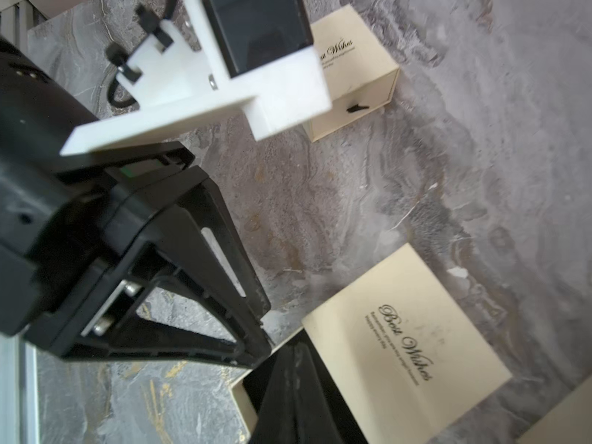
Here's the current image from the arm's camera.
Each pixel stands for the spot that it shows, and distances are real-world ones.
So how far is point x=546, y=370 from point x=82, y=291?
9.6 inches

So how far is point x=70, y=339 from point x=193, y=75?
3.9 inches

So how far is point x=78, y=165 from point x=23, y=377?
9.3 inches

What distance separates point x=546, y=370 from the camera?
6.1 inches

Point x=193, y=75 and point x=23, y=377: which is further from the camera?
point x=23, y=377

